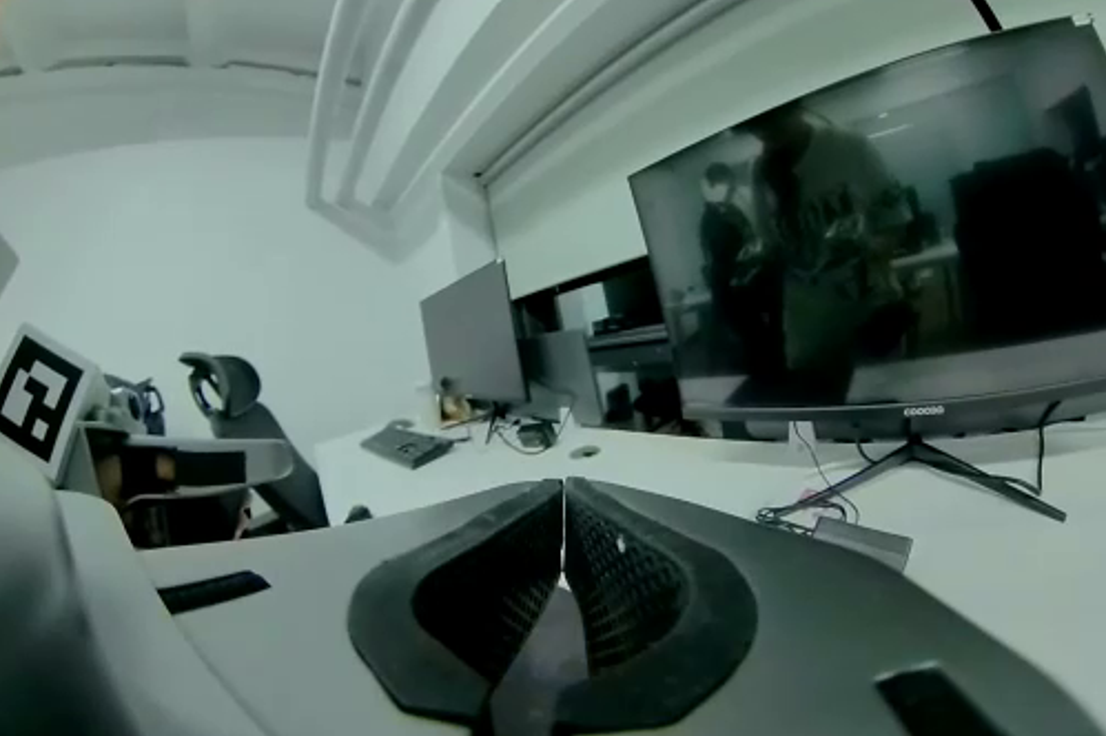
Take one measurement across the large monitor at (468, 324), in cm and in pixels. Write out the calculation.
Real span ≈ 35.7 cm
Edges: (461, 280), (483, 402)
Apparent span = √((483 − 461)² + (402 − 280)²) = 124 px
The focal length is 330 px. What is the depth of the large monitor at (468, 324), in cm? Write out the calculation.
Distance = focal length × real span / apparent span = 330 × 35.7 / 124 = 95.0 cm
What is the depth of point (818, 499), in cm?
30.5
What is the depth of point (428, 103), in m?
1.109
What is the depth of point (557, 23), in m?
0.730
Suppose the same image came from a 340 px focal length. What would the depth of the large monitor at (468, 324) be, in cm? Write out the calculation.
Distance = focal length × real span / apparent span = 340 × 35.7 / 124 = 97.9 cm
